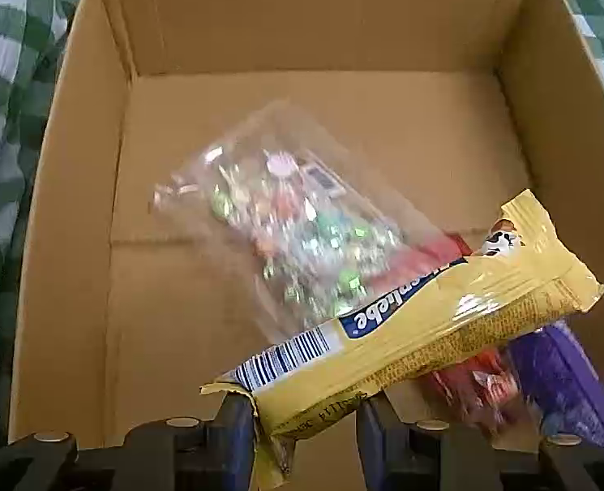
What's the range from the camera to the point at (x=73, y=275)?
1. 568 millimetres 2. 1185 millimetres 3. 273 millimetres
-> 3. 273 millimetres
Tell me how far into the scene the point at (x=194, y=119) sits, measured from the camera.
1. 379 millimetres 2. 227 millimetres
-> 1. 379 millimetres
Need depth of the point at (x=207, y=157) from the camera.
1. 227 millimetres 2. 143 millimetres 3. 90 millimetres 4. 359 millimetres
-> 4. 359 millimetres
